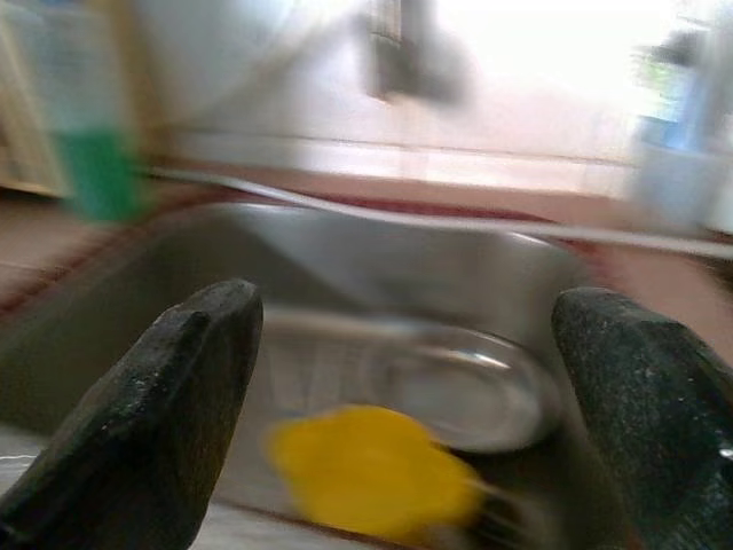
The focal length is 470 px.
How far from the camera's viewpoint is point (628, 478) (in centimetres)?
7.2

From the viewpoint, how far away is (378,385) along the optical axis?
46.4 cm

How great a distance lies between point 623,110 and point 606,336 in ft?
1.513

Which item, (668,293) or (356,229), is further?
(356,229)

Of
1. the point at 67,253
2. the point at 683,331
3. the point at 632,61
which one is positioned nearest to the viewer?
the point at 683,331

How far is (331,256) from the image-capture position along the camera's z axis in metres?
0.503

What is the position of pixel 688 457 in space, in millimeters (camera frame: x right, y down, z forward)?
(43, 25, 60)

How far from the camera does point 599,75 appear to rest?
0.442 m

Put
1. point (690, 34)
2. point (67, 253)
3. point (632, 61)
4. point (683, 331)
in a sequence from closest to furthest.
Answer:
point (683, 331), point (690, 34), point (67, 253), point (632, 61)

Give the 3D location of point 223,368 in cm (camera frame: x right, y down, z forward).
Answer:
(-2.4, 1.7, 7.8)

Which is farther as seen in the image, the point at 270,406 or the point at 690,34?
the point at 270,406

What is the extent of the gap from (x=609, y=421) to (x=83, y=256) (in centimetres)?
40.9

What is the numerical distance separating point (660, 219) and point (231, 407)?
0.416 metres

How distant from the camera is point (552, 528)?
318 millimetres

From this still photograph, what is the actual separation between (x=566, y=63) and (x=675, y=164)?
148 mm

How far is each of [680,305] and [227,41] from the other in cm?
49.4

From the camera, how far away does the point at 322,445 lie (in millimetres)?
351

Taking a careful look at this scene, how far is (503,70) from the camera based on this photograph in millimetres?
458

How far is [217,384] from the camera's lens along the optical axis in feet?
0.246

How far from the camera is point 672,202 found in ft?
1.244

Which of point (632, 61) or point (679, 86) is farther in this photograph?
point (632, 61)

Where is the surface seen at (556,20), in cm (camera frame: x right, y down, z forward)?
(18.1, -23.1, 42.9)

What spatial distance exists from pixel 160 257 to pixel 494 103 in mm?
370
